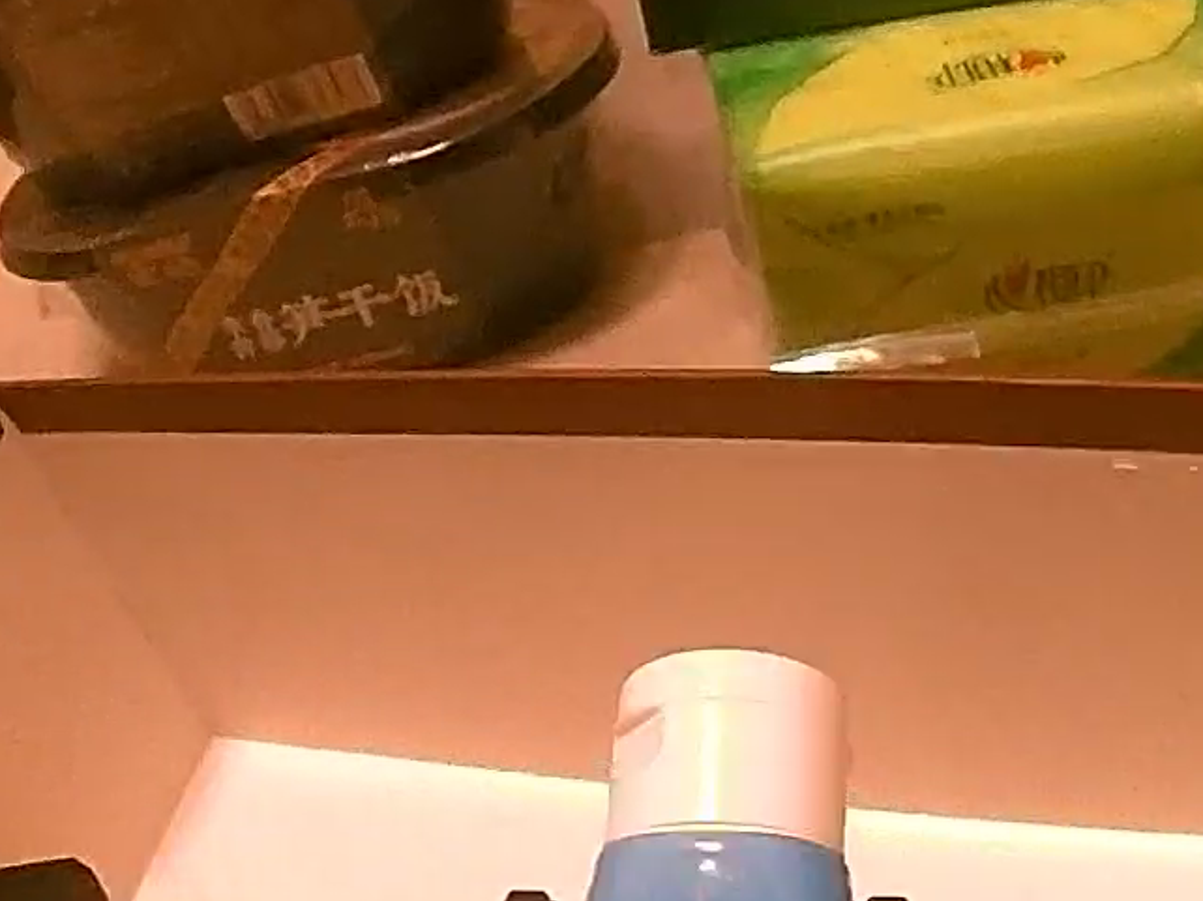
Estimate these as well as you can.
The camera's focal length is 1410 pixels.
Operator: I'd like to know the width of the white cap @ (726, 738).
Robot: About 2.4 centimetres, judging by the image.
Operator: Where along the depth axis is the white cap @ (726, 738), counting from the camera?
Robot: About 14.2 centimetres from the camera.
